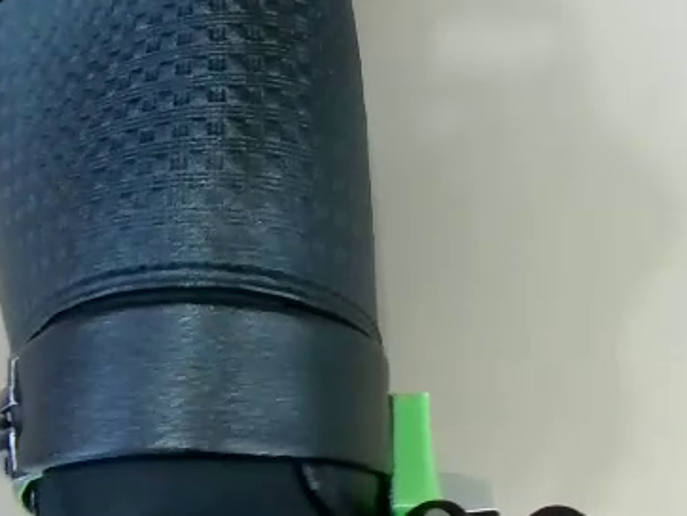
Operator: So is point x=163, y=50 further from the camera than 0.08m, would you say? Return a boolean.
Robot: true
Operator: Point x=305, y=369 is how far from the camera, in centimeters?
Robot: Close to 10.2cm.
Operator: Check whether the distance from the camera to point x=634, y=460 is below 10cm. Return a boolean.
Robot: false
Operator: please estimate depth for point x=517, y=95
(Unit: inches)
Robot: 6.5in, roughly.
